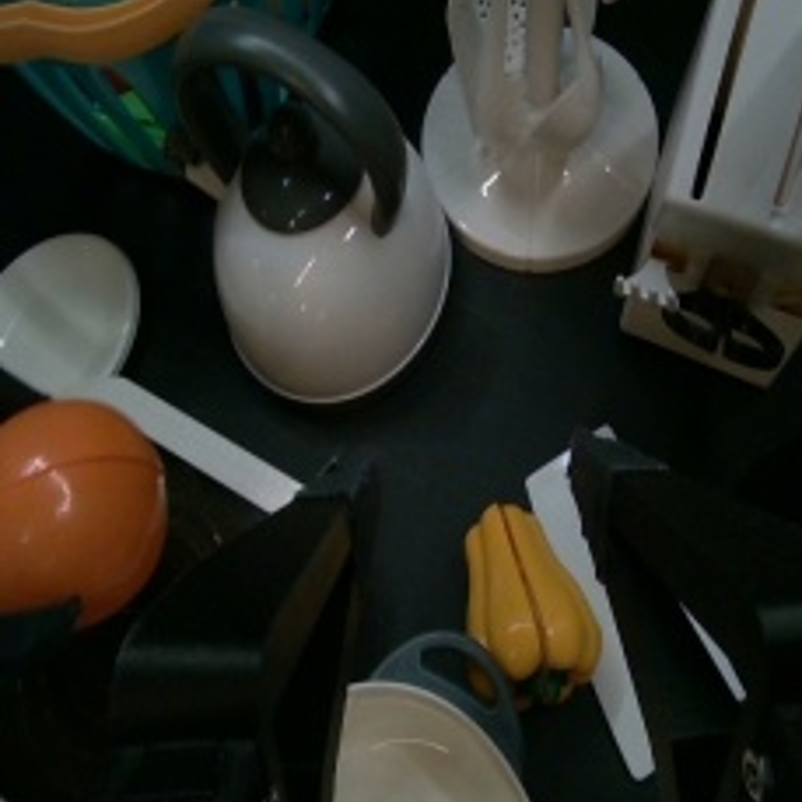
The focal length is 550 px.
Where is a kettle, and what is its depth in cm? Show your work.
Location: (334, 246)
Edges: (216, 218), (425, 173)
Apparent size = √((425 − 216)² + (218 − 173)²) = 214 px
True size ≈ 9.6 cm
Distance = focal length × true size ÷ apparent size = 550 × 9.6 ÷ 214 = 24.7 cm
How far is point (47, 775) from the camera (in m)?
0.22
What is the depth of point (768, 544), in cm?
8.5
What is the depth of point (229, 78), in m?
0.25
